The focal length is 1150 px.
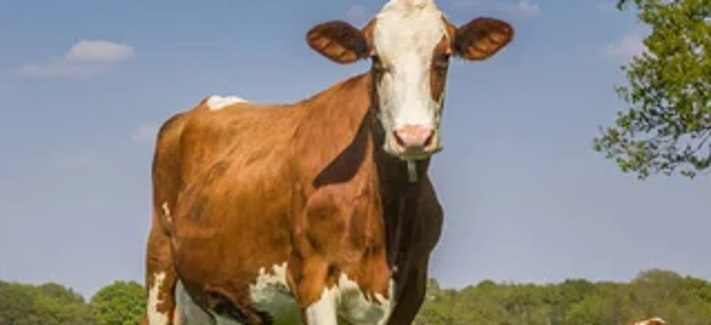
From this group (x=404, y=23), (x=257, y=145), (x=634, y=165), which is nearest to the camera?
(x=404, y=23)

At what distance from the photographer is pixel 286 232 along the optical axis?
7.26m

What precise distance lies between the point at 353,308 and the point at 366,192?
2.26ft

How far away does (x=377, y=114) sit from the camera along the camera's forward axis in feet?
22.8

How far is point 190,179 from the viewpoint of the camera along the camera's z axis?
8.71 metres

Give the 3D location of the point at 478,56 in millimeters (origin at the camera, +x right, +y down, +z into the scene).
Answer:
(756, -654, 7112)

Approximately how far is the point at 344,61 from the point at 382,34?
45cm

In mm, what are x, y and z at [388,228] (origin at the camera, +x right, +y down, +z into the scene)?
(199, 390, 6854)

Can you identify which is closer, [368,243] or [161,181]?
[368,243]

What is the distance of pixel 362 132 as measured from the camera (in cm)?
708

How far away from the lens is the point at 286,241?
23.8 feet

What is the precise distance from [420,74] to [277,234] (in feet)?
4.95

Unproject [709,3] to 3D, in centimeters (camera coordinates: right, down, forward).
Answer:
(913, -413, 2918)

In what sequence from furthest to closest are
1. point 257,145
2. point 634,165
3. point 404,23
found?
point 634,165
point 257,145
point 404,23

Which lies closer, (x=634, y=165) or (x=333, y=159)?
(x=333, y=159)

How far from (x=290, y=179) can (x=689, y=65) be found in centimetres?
2311

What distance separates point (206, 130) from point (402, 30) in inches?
106

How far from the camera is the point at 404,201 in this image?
6938mm

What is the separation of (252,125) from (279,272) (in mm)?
1614

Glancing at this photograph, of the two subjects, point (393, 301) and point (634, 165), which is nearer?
point (393, 301)

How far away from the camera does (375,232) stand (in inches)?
268

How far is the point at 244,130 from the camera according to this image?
28.0 ft

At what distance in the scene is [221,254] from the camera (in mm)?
7591
